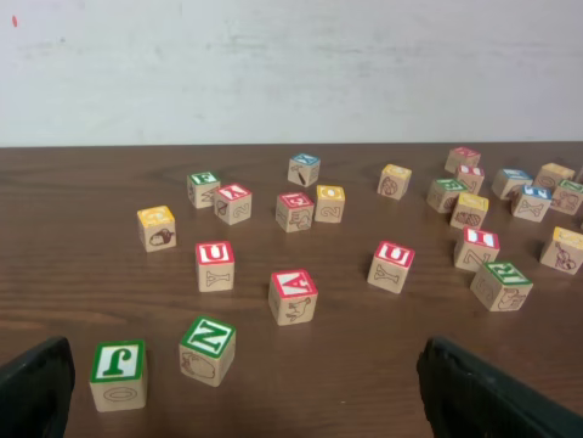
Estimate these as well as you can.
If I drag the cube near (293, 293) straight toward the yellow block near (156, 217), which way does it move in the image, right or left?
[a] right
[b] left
b

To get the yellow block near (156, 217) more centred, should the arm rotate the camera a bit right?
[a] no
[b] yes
a

